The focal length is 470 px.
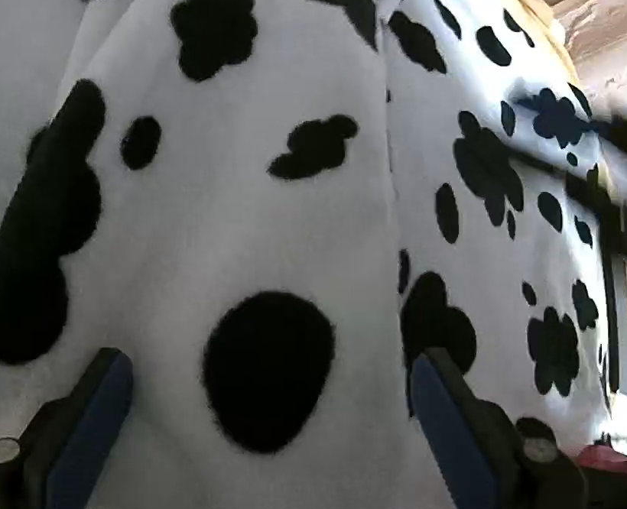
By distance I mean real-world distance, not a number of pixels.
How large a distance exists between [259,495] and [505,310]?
0.181 metres

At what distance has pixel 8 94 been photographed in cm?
11.6

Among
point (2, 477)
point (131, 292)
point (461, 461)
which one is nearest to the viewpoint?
point (2, 477)

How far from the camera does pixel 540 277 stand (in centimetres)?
29.0

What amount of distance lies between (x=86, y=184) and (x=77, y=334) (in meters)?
0.041

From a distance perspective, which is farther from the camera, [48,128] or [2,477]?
[48,128]

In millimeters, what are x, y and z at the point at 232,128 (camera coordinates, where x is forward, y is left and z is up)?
(150, 27, 42)

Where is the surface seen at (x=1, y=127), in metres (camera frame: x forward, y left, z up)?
(0.113, 0.092, 0.037)

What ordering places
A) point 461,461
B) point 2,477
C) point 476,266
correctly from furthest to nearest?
point 476,266 > point 461,461 > point 2,477

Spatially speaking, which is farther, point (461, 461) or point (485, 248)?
point (485, 248)

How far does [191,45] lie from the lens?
14.7 centimetres

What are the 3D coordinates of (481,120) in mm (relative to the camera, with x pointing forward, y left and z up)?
(292, -114, 88)

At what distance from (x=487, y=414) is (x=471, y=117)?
0.238 meters

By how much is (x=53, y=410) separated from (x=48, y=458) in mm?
15

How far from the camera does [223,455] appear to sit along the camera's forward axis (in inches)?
4.84

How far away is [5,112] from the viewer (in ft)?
0.376

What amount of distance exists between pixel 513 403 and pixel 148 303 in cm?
20.5

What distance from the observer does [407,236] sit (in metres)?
0.212

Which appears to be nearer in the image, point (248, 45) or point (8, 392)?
point (8, 392)

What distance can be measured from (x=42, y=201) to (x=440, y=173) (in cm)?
19.6

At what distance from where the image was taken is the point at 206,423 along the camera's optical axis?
4.83 inches

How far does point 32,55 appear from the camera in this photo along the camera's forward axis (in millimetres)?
122

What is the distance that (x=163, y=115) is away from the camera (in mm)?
137
